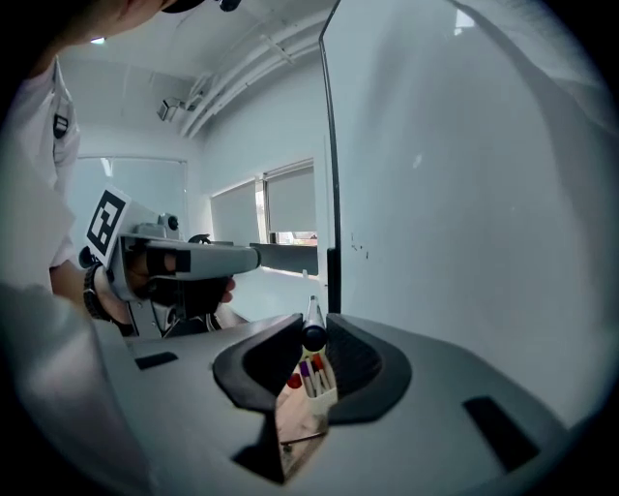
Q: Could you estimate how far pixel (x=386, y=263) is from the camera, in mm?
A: 155 millimeters
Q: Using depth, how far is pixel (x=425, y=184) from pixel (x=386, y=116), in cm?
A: 9.1 centimeters
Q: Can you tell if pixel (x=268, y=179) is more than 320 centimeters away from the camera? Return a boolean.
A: false
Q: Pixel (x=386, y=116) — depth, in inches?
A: 4.7 inches
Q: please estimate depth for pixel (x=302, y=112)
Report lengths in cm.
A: 109.2 centimeters
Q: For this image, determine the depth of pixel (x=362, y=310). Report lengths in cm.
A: 20.6 centimeters
